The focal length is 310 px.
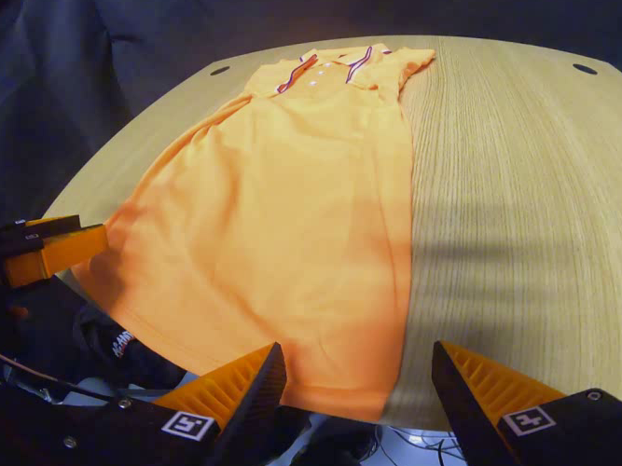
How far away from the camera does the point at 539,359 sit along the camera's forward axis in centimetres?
11.6

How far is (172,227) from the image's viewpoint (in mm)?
253

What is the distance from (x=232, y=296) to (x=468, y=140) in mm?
252

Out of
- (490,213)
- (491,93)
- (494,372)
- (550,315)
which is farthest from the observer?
(491,93)

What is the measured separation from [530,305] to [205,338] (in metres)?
0.21

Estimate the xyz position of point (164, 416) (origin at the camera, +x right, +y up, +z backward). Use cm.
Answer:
(-5.1, -6.7, -7.1)

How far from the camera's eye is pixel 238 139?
320 mm

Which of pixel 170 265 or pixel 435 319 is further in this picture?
pixel 170 265

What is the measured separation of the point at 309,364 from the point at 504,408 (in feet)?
0.36

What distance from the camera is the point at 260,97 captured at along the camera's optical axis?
380 mm

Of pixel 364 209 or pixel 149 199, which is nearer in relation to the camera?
pixel 364 209

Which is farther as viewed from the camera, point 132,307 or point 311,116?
point 311,116

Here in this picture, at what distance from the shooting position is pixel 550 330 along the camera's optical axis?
123 mm

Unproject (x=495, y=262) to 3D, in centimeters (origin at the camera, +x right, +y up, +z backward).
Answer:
(11.6, -2.2, -16.2)

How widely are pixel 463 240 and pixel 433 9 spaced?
617 mm

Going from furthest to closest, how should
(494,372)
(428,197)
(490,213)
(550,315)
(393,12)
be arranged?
(393,12), (428,197), (490,213), (550,315), (494,372)

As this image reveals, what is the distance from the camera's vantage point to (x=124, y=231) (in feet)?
0.90

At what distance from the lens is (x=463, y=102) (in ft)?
0.92

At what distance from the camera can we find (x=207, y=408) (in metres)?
0.09

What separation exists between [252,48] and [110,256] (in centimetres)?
72.6

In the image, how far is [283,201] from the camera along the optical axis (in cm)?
24.0

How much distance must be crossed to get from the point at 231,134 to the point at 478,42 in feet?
1.79

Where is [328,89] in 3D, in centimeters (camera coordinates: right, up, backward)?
(1.8, 21.7, -35.6)
